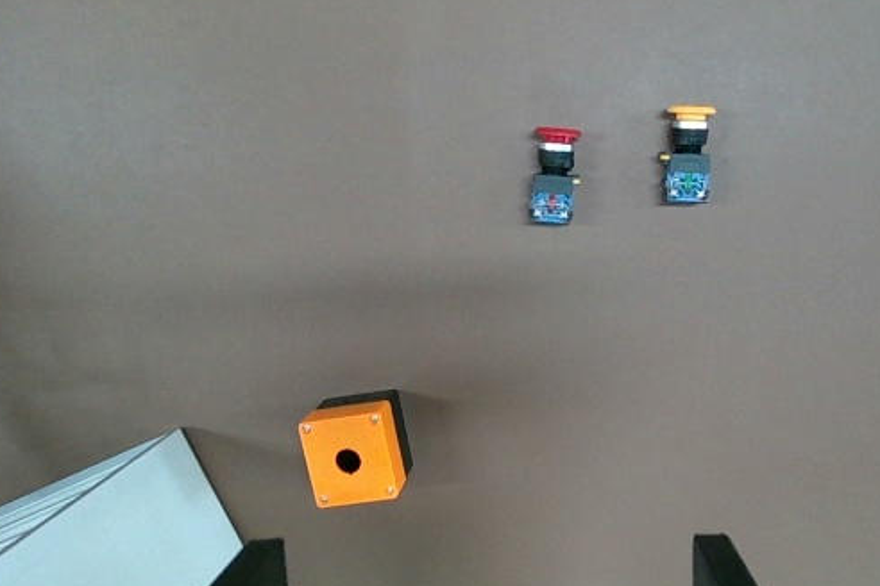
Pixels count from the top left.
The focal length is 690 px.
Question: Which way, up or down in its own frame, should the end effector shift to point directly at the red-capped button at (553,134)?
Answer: up

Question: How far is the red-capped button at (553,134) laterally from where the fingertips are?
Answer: 2.9 centimeters right

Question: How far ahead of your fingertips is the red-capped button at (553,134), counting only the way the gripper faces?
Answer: 41.0 centimeters

